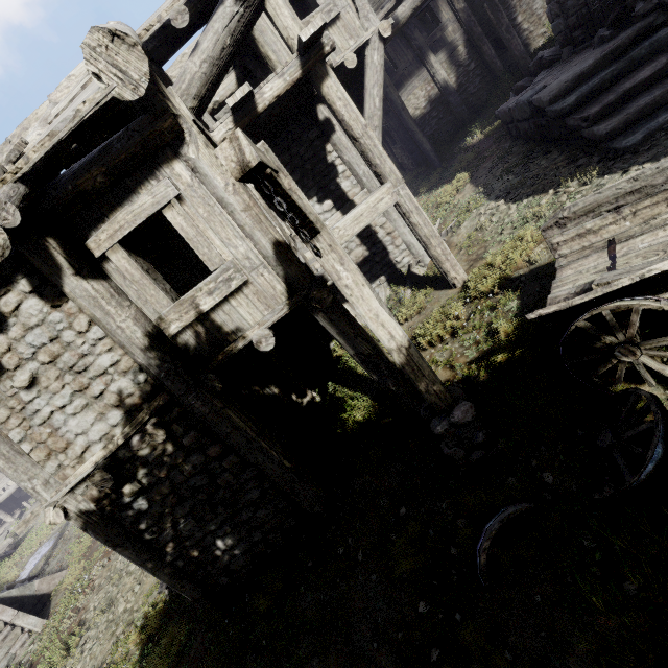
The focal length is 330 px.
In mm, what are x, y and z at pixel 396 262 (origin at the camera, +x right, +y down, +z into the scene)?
(1766, -2034, 9500)

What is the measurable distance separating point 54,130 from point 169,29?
6.01 metres

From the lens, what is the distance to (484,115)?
1445 cm

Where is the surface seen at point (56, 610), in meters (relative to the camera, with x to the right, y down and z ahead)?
(-8.96, 8.92, 10.80)

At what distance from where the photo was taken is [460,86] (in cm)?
1518

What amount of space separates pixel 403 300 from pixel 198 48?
6.65 meters

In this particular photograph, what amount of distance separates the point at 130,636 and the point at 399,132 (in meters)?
19.5

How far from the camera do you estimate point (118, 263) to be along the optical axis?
4.34 metres

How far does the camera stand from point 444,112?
1553cm

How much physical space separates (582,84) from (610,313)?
746cm

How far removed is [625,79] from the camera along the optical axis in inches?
277

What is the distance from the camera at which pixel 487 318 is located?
613cm

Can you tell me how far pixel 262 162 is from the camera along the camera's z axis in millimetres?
2020

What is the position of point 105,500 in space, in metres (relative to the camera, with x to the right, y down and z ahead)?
(-3.50, 2.55, 5.12)

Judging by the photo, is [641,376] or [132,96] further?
[641,376]

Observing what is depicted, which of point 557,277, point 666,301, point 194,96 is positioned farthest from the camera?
point 194,96

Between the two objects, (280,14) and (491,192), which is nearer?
(280,14)

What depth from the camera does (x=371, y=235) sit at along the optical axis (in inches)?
361

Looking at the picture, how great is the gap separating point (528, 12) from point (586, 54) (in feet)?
30.0

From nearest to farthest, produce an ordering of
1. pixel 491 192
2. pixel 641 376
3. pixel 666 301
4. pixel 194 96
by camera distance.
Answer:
pixel 666 301, pixel 641 376, pixel 194 96, pixel 491 192

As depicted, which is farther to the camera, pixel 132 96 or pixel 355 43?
pixel 355 43

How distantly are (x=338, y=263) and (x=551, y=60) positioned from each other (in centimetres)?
1291

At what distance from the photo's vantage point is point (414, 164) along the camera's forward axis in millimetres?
16281
